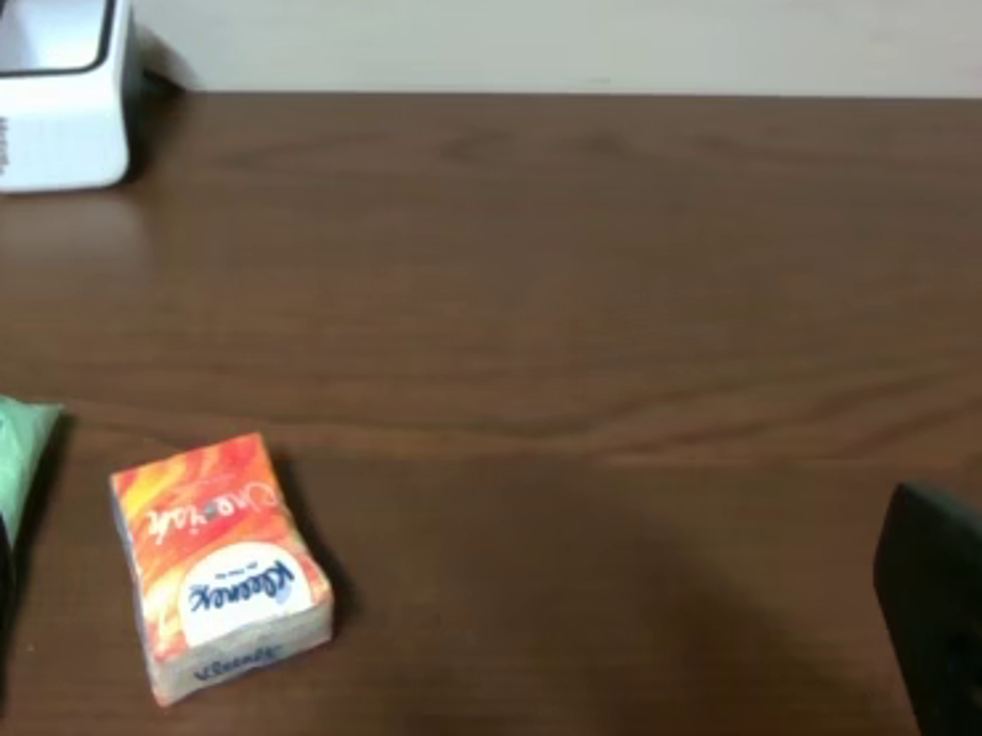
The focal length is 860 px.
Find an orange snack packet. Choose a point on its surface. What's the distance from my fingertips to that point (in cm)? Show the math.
Where the fingertips would meet: pixel (430, 570), depth ≈ 9.5 cm
Orange snack packet: pixel (232, 585), depth ≈ 24.2 cm
Forward = object depth − fingertip depth = 24.2 − 9.5 = 14.7 cm
Right of the fingertips ≈ -5.6 cm
Down from the fingertips ≈ 5.8 cm
Total distance = √(forward² + right² + down²) = √(14.7² + (-5.6)² + 5.8²) = 16.8 cm
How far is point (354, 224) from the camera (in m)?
0.457
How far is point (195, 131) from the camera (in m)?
0.552
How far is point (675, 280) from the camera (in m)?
0.412
